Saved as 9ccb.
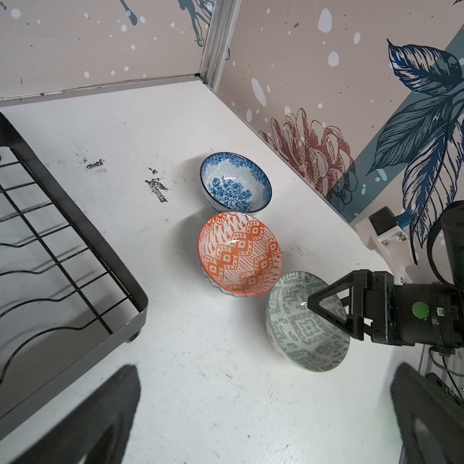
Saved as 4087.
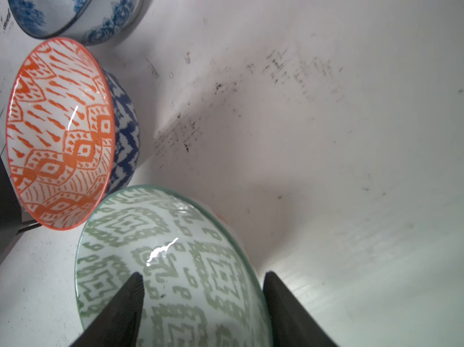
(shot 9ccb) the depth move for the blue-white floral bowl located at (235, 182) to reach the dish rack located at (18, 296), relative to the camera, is closer
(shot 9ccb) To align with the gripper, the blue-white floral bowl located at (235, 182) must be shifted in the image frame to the right.
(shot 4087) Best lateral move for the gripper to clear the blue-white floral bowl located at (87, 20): right.
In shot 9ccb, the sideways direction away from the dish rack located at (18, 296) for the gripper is right.
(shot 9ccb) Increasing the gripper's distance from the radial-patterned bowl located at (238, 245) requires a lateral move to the right.
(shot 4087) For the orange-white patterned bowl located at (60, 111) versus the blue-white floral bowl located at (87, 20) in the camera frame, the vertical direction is down.
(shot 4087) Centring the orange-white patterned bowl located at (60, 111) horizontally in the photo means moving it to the right.
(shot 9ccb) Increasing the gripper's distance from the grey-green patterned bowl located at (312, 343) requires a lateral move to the left.
